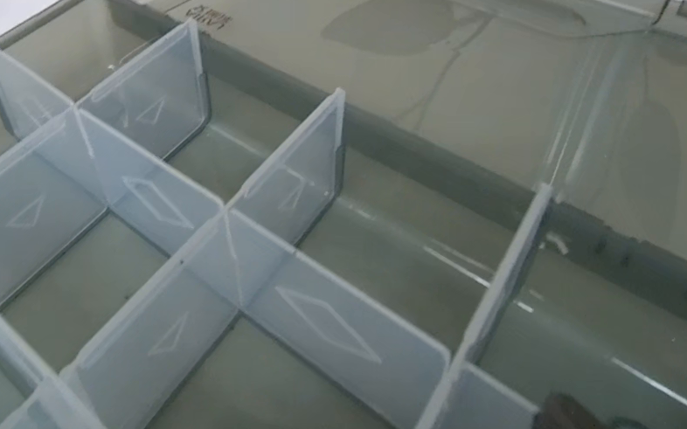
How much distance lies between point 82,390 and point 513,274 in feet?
0.38

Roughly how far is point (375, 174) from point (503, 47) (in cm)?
12.7

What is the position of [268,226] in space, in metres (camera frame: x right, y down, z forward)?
(-0.026, 0.003, 0.202)

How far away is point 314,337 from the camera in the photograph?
0.19 metres

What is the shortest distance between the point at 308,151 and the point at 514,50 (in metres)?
0.16

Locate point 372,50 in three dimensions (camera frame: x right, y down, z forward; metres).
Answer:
(0.015, -0.081, 0.304)

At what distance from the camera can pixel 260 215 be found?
0.19 metres

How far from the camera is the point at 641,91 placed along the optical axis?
0.29 meters

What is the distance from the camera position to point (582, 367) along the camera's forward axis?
21.5cm

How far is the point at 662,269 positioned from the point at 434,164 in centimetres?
6.8

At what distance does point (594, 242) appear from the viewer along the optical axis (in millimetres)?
195

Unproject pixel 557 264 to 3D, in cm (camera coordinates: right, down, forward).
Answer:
(6.6, 1.2, 20.8)

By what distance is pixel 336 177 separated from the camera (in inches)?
9.30

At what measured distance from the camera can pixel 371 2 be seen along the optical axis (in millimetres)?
331

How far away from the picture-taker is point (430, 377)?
0.535 feet

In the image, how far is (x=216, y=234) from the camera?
17.0cm
